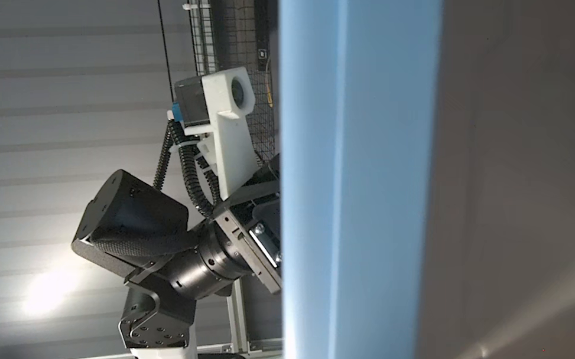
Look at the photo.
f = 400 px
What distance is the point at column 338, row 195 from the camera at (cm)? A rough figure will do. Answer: 5
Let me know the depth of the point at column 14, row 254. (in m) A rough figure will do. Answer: 0.79
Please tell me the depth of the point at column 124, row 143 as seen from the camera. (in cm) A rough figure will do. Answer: 72
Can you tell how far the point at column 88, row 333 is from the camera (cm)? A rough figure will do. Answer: 85
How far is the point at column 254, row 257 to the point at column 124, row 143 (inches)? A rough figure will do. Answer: 21
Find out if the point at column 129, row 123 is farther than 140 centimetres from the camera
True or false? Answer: False.
